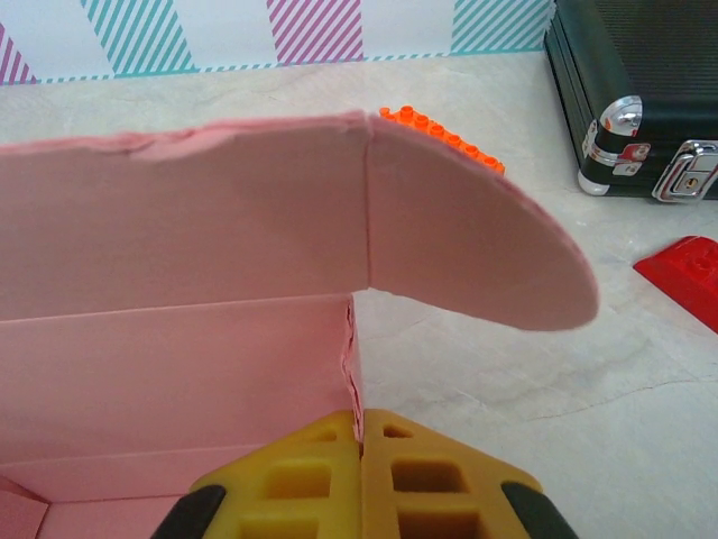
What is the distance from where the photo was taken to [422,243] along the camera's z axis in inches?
2.83

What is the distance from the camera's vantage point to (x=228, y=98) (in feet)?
1.29

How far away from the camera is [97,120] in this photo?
38.7cm

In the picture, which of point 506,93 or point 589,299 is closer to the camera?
point 589,299

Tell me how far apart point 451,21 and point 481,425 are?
1.220ft

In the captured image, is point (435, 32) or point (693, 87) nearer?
point (693, 87)

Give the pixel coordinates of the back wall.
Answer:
(180, 258)

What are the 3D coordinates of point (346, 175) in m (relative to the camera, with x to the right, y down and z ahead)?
(-0.001, -0.014, 0.063)

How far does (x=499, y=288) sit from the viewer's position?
0.08 metres

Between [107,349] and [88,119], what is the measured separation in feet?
1.24

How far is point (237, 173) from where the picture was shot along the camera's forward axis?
6.2 cm

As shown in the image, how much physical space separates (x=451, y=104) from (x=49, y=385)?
1.116ft

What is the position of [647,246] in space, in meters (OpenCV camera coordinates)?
(0.172, -0.014, 0.256)

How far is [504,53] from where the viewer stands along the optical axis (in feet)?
1.36

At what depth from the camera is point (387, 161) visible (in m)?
0.06

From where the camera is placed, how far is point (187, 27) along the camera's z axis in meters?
0.42

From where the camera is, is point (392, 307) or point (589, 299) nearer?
point (589, 299)

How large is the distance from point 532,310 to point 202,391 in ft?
0.27
